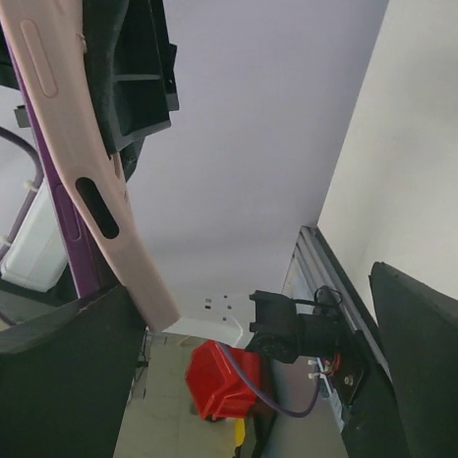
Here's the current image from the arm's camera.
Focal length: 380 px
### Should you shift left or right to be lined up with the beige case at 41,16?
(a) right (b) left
(b)

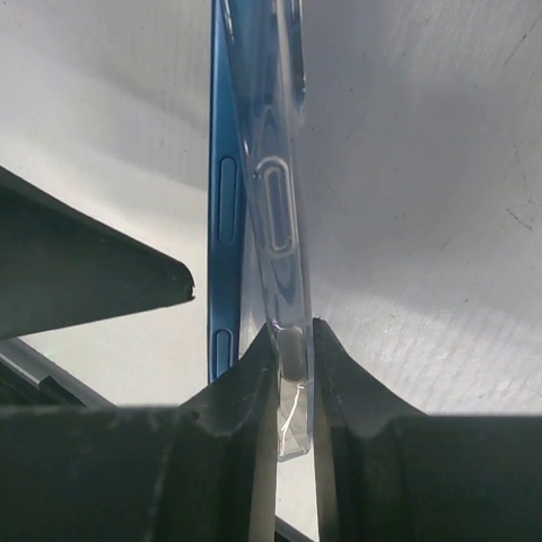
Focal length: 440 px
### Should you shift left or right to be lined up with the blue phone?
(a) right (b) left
(b)

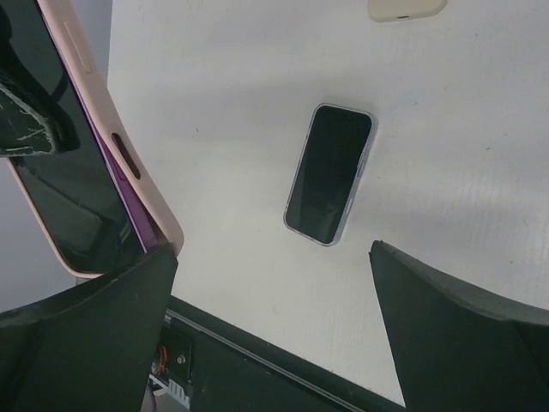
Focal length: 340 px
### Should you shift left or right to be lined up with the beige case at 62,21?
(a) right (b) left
(b)

